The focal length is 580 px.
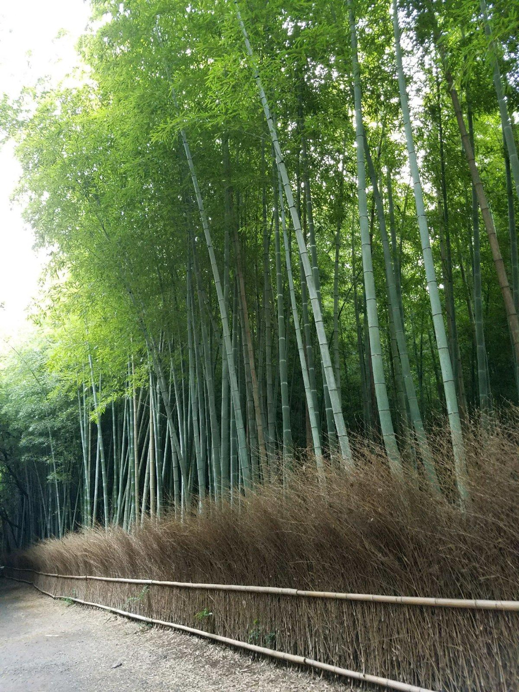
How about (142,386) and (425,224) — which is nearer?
(425,224)

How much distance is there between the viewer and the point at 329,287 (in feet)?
29.2

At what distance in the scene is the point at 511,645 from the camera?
1.90 meters

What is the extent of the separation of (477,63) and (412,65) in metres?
0.55

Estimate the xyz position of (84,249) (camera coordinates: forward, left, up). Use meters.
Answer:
(6.38, 1.91, 1.05)

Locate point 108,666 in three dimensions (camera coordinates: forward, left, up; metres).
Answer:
(3.64, 0.94, -2.00)

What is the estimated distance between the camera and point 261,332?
6.60 metres

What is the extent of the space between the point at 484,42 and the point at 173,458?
4.96 meters

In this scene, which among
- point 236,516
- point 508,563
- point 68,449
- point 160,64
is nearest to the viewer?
point 508,563

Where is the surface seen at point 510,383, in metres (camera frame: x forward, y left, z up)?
(7.62, -3.28, -0.48)

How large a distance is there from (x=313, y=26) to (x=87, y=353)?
5587 mm

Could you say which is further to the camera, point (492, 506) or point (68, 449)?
point (68, 449)

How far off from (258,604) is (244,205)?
11.9ft

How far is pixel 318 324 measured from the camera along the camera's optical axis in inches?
142

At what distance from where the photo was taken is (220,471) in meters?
5.27

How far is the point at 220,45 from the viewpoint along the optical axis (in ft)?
13.5

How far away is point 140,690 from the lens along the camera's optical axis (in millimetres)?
3059

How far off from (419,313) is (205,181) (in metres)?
4.37

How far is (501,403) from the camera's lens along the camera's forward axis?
23.1ft

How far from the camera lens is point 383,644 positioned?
2434 millimetres

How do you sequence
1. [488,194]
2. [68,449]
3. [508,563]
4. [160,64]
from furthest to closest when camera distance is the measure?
[68,449] > [488,194] > [160,64] > [508,563]

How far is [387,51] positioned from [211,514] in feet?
12.9

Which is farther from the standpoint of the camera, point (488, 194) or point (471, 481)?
point (488, 194)
